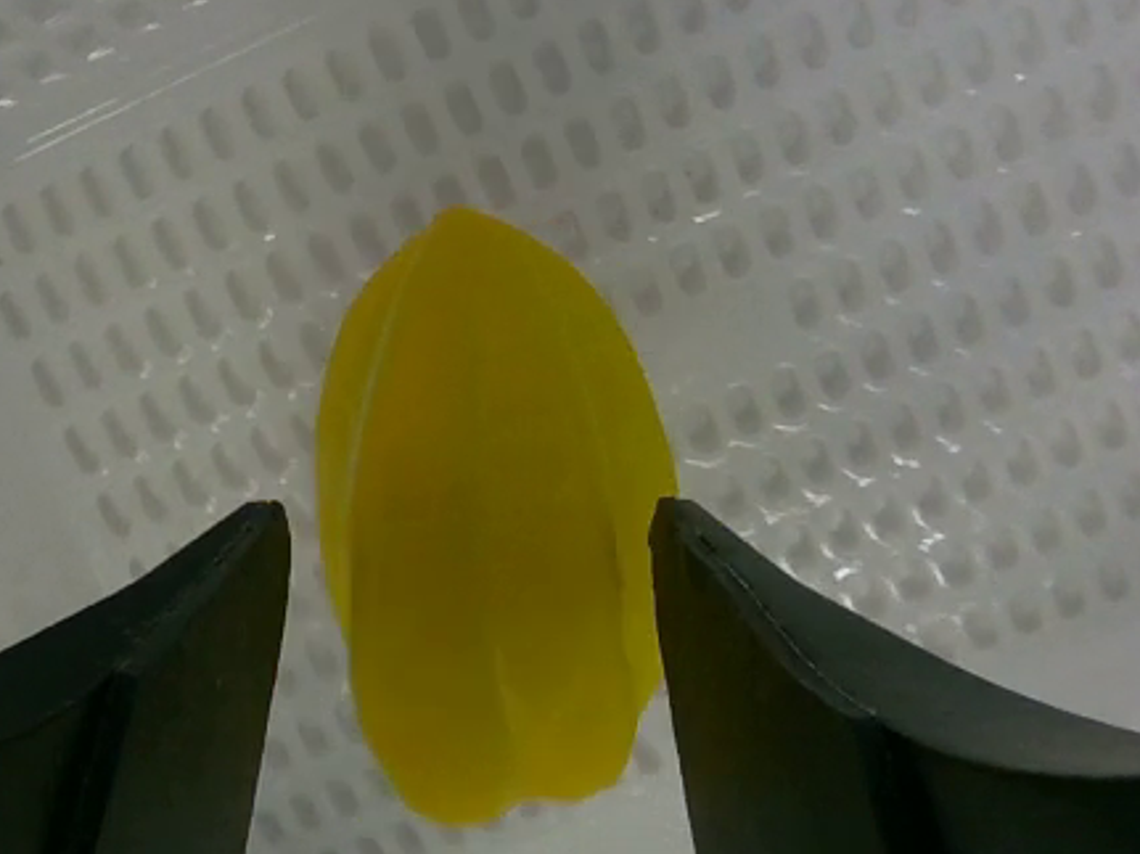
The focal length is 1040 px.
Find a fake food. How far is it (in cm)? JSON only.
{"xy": [490, 516], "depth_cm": 16.9}
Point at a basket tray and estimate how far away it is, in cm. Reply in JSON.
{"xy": [924, 101], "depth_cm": 19.8}
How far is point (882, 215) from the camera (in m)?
0.202
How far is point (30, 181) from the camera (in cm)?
21.2
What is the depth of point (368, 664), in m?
0.173
